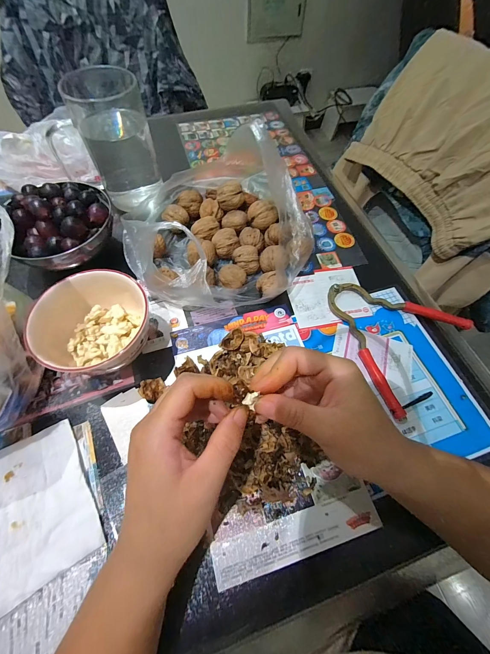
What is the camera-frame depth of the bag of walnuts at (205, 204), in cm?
35.3
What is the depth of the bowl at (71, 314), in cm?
29.6
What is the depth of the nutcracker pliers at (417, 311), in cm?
33.5
